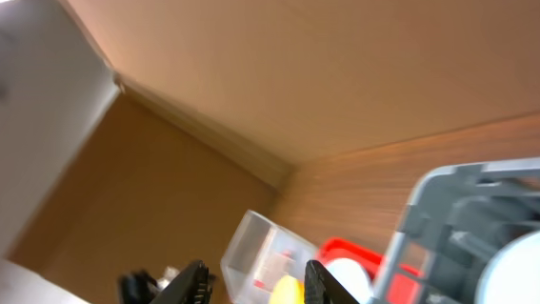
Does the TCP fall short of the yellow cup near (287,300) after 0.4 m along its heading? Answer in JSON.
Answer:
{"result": false}
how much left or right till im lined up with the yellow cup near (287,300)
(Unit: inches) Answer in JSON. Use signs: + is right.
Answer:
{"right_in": 1.8}
